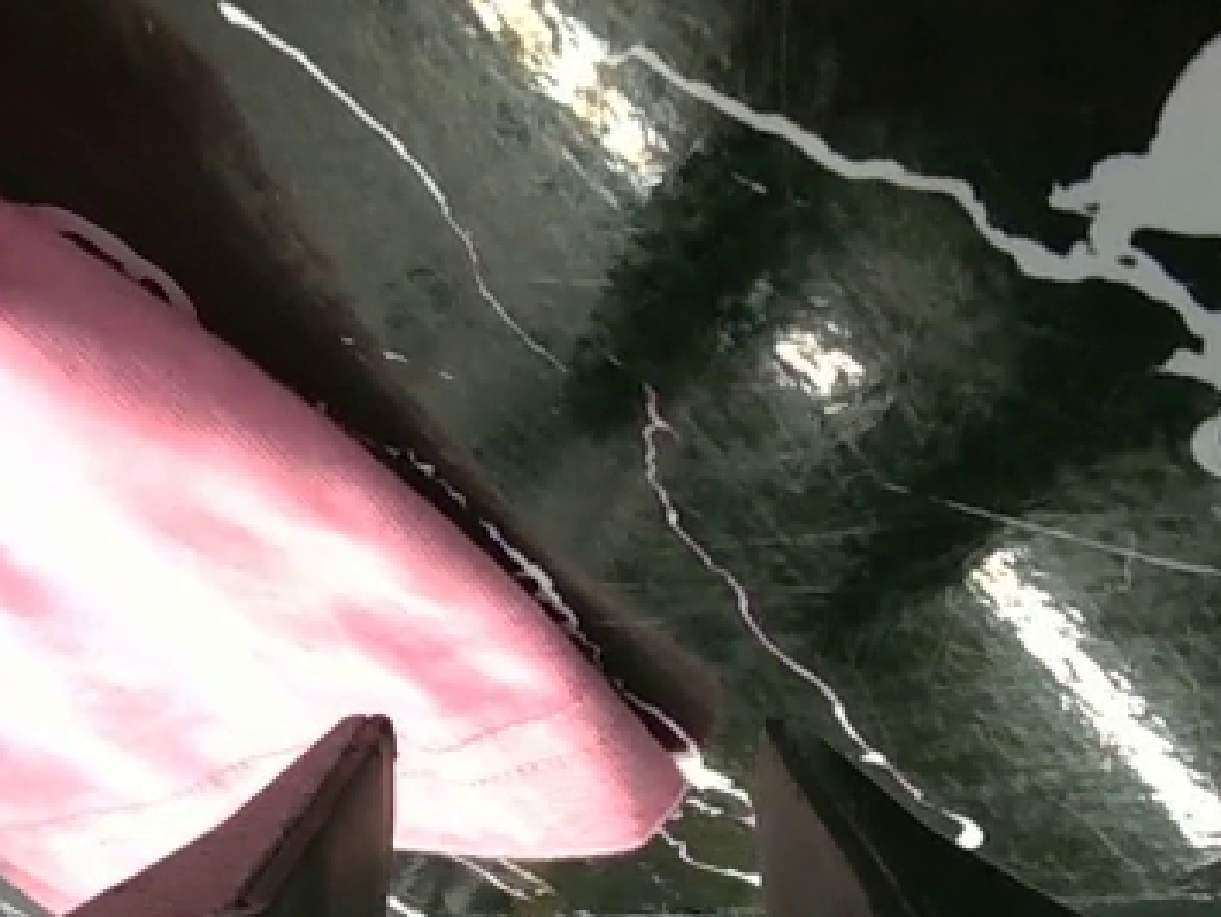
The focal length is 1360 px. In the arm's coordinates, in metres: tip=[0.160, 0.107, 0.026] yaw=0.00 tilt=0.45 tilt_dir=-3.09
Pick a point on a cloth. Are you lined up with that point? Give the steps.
Cloth: at (56, 556)
Spot straight below the gripper: (641, 622)
Offset right in the image ≈ -0.081 m
Offset up in the image ≈ -0.014 m (as if seen from straight overhead; perspective puts the point's pixel above the landing spot)
Image right, in the arm's axes = (cos(yaw), sin(yaw)) = (cos(0.00), sin(0.00)) = (1.000, 0.000)
Image up, in the arm's axes = (-sin(yaw), cos(yaw)) = (0.000, 1.000)
Move = offset right * image right + offset up * image up = -0.081 * (1.000, 0.000) + (-0.014) * (0.000, 1.000) = (-0.081, -0.014) m
Goal = tip + move = (0.160, 0.107) + (-0.081, -0.014) = (0.079, 0.093) m
Length of the move = sqrt((-0.081)^2 + (-0.014)^2) = 0.082 m
Lined up (within 0.02 m)? 0.082 >= 0.02, so no
